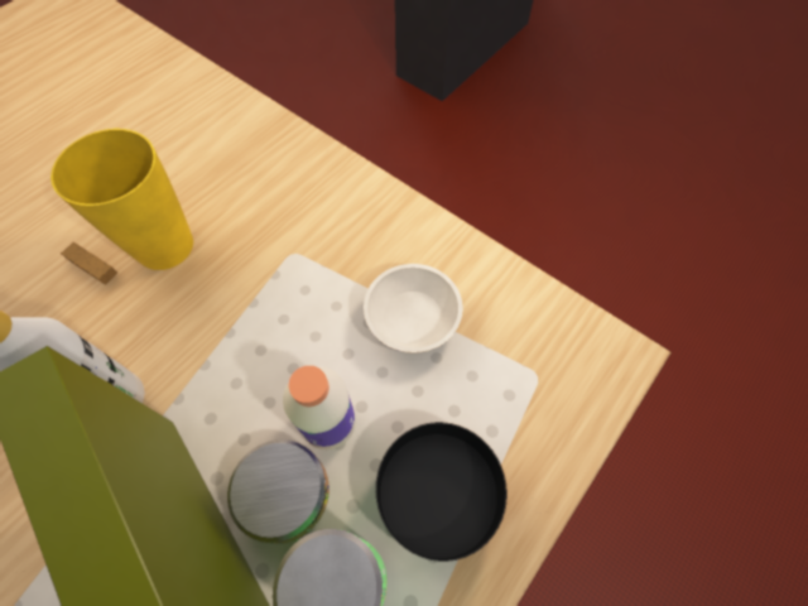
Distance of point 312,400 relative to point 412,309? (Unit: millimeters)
193 mm
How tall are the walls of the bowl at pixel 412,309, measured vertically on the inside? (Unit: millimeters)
26 mm
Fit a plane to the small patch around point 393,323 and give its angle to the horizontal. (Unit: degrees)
1°
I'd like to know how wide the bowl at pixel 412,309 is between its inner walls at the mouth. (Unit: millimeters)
94 mm
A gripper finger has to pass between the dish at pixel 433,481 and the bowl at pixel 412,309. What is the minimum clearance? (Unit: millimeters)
74 mm
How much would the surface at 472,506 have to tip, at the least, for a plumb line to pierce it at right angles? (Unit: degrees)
0°
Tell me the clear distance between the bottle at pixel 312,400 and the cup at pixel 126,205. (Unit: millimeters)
222 mm
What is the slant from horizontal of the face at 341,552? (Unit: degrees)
0°
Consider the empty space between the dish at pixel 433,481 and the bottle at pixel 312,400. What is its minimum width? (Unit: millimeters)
42 mm
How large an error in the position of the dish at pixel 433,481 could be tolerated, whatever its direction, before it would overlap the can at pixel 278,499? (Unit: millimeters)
45 mm
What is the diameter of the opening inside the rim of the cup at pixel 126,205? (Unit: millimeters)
91 mm
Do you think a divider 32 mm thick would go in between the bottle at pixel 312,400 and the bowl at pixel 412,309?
Yes
